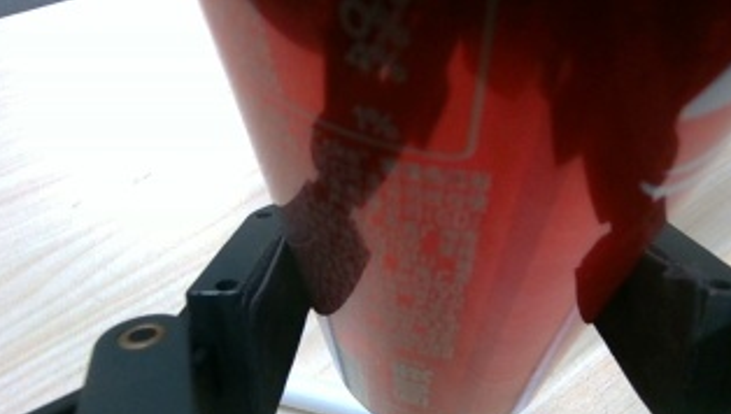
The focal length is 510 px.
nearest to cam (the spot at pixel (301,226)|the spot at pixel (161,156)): The spot at pixel (301,226).
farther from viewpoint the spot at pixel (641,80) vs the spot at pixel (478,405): The spot at pixel (478,405).
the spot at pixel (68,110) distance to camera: 30.7cm.
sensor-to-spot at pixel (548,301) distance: 6.5cm.
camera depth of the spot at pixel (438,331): 6.9cm.
